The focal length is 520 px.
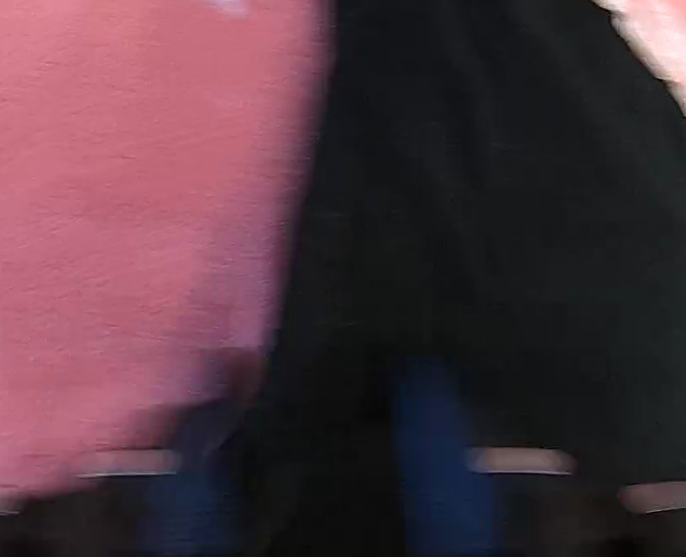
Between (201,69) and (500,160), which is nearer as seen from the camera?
(201,69)

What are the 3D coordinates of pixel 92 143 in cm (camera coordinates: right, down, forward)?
(-6.0, -3.2, 11.2)

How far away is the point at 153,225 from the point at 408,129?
0.070m

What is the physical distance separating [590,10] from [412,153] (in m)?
0.158

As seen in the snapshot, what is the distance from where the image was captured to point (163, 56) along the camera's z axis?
122 mm

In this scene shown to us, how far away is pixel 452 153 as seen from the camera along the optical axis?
13.8 cm

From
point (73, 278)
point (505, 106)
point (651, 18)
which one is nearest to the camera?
point (73, 278)

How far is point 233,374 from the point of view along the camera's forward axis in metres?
0.118

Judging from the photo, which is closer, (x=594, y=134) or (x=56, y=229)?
(x=56, y=229)

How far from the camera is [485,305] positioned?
130mm

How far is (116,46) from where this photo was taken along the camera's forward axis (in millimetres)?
118

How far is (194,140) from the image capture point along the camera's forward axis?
123 mm

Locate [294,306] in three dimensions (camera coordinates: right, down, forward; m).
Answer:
(-0.011, 0.006, 0.118)

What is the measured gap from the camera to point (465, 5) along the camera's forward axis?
0.162 meters

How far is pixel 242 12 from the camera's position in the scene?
5.26 inches

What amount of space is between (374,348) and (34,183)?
3.45 inches

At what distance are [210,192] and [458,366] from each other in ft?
0.240

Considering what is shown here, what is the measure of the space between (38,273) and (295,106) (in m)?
0.080

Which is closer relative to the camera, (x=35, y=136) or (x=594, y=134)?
(x=35, y=136)

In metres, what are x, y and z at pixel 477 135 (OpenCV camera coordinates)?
(0.039, -0.041, 0.145)

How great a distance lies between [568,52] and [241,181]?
145 millimetres

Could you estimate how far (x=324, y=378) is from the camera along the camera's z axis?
108 mm

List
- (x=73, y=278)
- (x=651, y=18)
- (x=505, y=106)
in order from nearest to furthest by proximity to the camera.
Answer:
(x=73, y=278), (x=505, y=106), (x=651, y=18)
